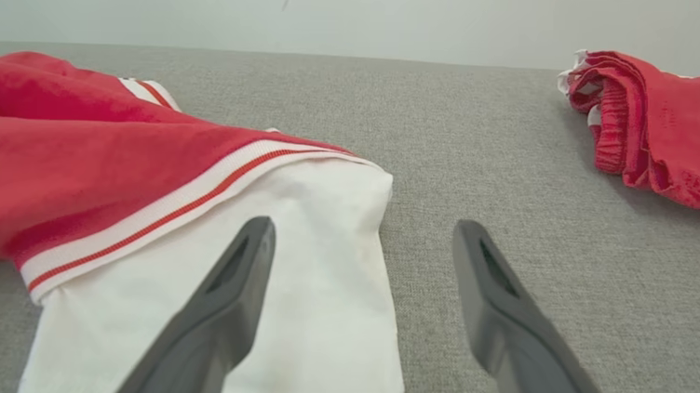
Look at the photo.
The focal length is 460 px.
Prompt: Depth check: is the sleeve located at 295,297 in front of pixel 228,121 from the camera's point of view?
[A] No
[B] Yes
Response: B

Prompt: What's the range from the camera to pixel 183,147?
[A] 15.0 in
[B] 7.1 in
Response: B

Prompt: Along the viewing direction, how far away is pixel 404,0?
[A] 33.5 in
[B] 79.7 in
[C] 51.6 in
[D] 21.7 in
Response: D

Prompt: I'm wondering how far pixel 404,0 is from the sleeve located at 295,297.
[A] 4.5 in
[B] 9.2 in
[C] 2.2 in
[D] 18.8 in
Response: D

